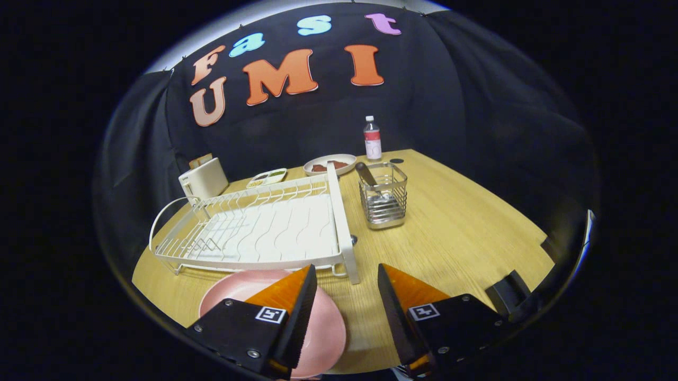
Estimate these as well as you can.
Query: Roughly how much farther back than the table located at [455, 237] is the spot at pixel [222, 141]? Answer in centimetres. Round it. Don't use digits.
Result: forty-four centimetres
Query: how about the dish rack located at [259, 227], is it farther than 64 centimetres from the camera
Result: no
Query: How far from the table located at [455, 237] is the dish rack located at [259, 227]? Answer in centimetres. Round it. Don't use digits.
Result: thirty-seven centimetres
